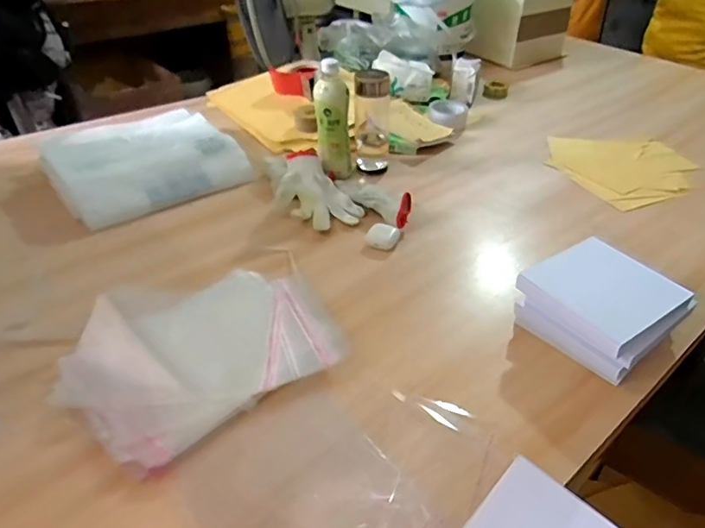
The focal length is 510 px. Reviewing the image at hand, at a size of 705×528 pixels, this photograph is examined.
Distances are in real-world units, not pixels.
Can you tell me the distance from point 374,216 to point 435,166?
263 millimetres

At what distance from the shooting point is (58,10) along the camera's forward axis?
2180 millimetres

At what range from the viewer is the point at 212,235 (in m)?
0.826

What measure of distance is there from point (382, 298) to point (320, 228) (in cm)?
19.3

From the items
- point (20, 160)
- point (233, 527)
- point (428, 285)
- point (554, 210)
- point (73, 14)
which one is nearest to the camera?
point (233, 527)

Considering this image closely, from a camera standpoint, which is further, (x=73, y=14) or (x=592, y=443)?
(x=73, y=14)

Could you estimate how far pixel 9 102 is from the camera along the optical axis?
6.431 feet

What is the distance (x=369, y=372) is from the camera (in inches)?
23.72

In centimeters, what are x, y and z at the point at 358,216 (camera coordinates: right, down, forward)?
(1.1, -8.1, 87.5)

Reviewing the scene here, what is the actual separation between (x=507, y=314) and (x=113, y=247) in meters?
0.589

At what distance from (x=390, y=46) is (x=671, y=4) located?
129.9 cm

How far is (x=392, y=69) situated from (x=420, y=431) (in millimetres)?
960

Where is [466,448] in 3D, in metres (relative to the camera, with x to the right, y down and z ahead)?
(0.118, 0.191, 0.520)

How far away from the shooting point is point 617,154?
3.457 ft

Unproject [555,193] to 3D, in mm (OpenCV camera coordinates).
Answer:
(383, -133, 935)

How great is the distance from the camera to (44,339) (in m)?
0.668

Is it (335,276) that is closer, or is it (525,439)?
(525,439)

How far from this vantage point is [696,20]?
1.819m

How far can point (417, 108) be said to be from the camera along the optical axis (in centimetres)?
124.5

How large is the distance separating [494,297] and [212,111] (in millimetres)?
907

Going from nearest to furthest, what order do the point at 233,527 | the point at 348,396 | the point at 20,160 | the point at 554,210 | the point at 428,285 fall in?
the point at 233,527
the point at 348,396
the point at 428,285
the point at 554,210
the point at 20,160

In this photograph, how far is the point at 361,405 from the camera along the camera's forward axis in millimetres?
574

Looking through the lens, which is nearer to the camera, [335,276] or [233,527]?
[233,527]
